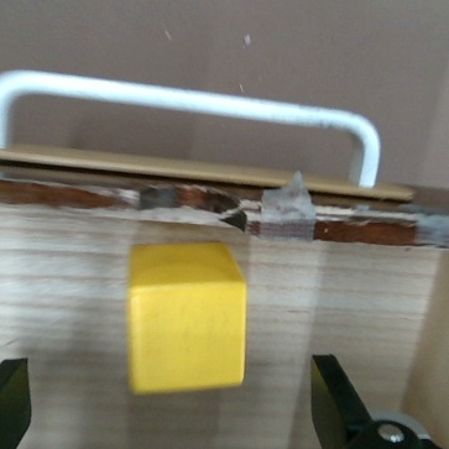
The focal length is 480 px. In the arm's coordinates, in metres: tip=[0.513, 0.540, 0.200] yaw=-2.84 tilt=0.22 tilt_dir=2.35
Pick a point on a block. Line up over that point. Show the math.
Block: pixel (186, 317)
Spot straight below the gripper: (169, 328)
Error right in the picture ≈ 0.006 m
Error up in the picture ≈ 0.003 m
Picture right, in the arm's axes = (cos(yaw), sin(yaw)) = (cos(-2.84), sin(-2.84)) = (-0.955, -0.297)
Picture up, in the arm's axes = (-sin(yaw), cos(yaw)) = (0.297, -0.955)
Move = error right × picture right + error up × picture up = 0.006 × (-0.955, -0.297) + 0.003 × (0.297, -0.955) = (-0.005, -0.005) m
New position = tip + move = (0.513, 0.540) + (-0.005, -0.005) = (0.508, 0.535) m
Distance to move = √((-0.005)² + (-0.005)²) = 0.007 m
Lined up already (within 0.02 m)? 0.007 < 0.02, so yes
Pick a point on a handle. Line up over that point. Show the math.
Handle: pixel (176, 104)
Spot straight below the gripper: (169, 328)
Error right in the picture ≈ 0.007 m
Error up in the picture ≈ 0.080 m
Picture right, in the arm's axes = (cos(yaw), sin(yaw)) = (cos(-2.84), sin(-2.84)) = (-0.955, -0.297)
Picture up, in the arm's axes = (-sin(yaw), cos(yaw)) = (0.297, -0.955)
Move = error right × picture right + error up × picture up = 0.007 × (-0.955, -0.297) + 0.080 × (0.297, -0.955) = (0.017, -0.078) m
New position = tip + move = (0.513, 0.540) + (0.017, -0.078) = (0.530, 0.462) m
Distance to move = √(0.017² + (-0.078)²) = 0.080 m
Lined up already (within 0.02 m)? 0.080 ≥ 0.02, so no
